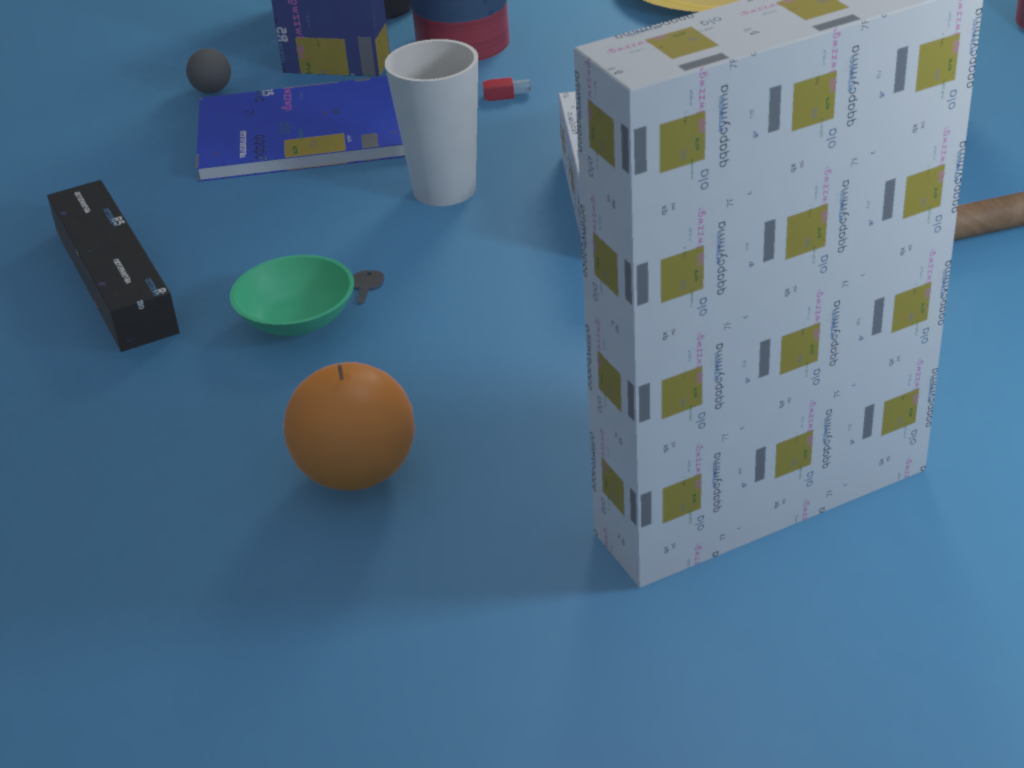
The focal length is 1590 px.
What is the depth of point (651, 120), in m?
0.73
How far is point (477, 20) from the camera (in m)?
1.43
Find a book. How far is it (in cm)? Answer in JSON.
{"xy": [296, 129], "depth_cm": 134.5}
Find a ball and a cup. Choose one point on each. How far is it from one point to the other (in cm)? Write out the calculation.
Ball: pixel (208, 70), depth ≈ 141.0 cm
Cup: pixel (437, 117), depth ≈ 119.9 cm
Gap across the image ≈ 22.6 cm
Depth gap = 141.0 - 119.9 = 21.1 cm
Distance = sqrt(gap across the image^2 + depth gap^2) = sqrt(22.6^2 + 21.1^2) = 30.9 cm
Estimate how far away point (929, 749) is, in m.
0.80
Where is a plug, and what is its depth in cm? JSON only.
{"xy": [504, 88], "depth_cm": 138.3}
